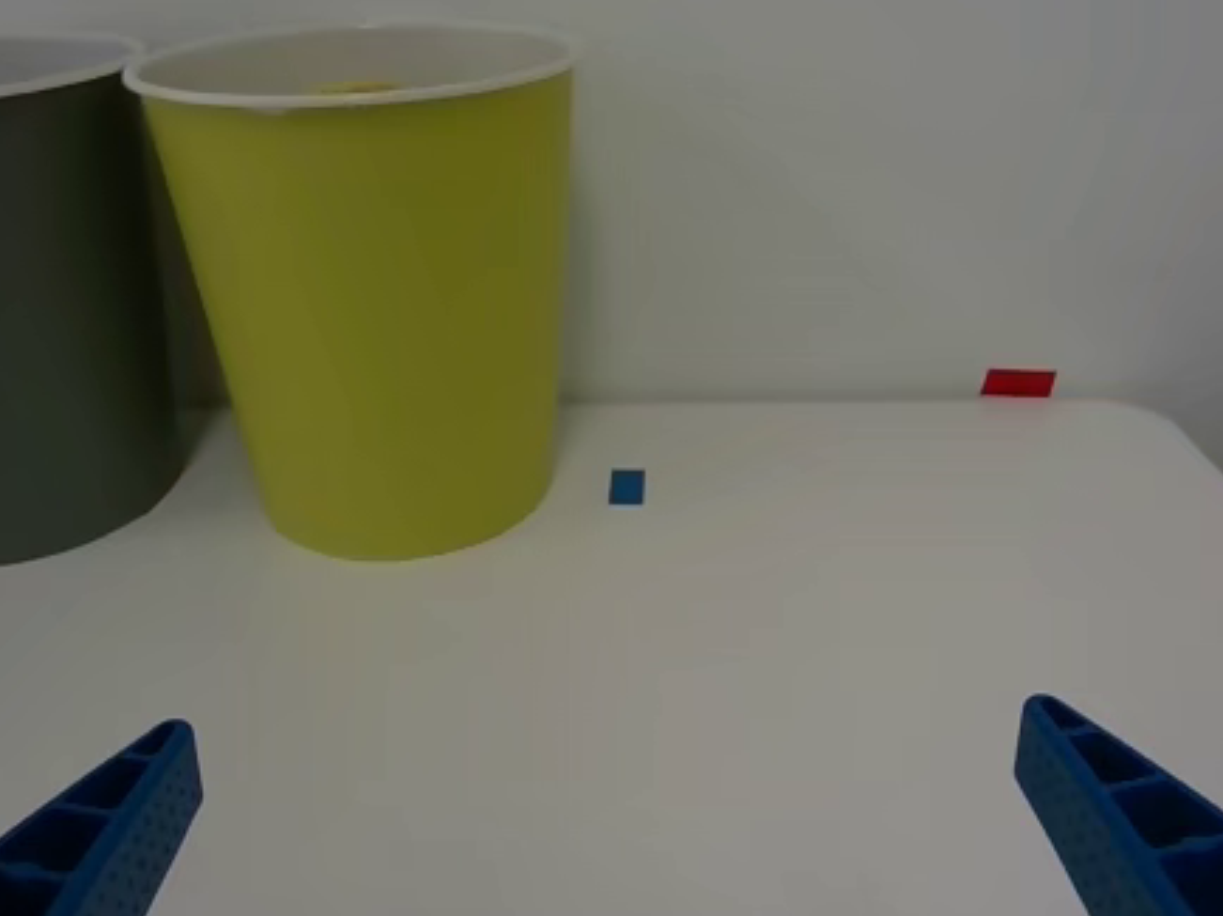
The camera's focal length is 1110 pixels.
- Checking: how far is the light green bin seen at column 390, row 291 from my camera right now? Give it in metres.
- 0.474 metres
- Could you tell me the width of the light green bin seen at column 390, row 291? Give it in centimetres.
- 17.5 centimetres
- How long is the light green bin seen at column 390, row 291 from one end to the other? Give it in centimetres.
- 28.3 centimetres
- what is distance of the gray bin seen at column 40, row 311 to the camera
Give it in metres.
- 0.501 metres
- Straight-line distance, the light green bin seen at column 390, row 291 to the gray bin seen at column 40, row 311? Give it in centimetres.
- 16.7 centimetres
